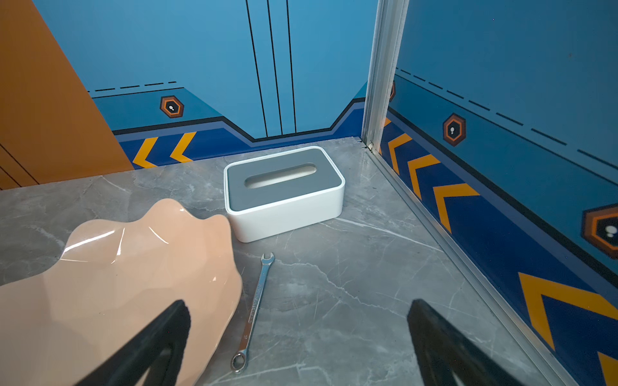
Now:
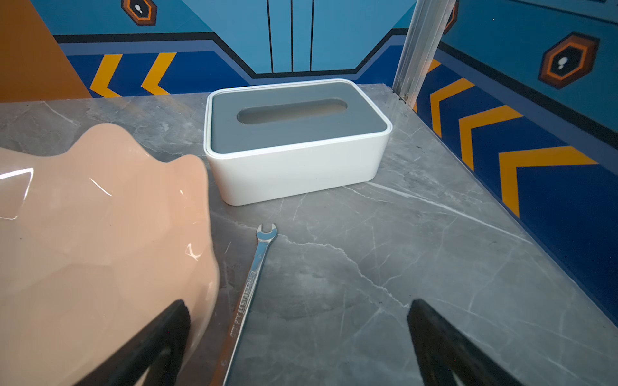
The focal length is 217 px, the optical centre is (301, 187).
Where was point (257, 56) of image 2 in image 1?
[255, 127]
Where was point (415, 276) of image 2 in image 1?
[363, 279]
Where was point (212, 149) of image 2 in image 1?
[231, 208]
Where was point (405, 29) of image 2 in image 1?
[362, 98]
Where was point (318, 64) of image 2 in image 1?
[301, 127]
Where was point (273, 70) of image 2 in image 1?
[268, 135]
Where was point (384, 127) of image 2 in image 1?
[340, 183]
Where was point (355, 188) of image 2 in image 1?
[327, 223]
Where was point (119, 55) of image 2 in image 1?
[155, 138]
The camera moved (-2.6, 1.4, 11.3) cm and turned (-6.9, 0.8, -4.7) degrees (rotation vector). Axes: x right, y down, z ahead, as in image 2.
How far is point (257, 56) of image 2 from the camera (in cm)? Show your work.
In image 1: (255, 127)
Lens distortion: small, but non-square pixels can throw off triangulation
Depth: about 38.7 cm
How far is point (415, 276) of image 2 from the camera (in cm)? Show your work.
In image 1: (363, 279)
Lens distortion: small
Corrected for the turn = (363, 279) rotated by (6.9, -0.8, 4.7) degrees = (351, 254)
Shift in x = 351 - 415 = -64 px
Pixels from centre = 351 - 301 = 50 px
Depth = (focal length * move right - pixels from centre * move ahead) / shift = (217 * (-2.6) - 50 * 11.3) / (-64) = (-564.2 - 565) / (-64) = -1129.2 / (-64) = 17.6 cm
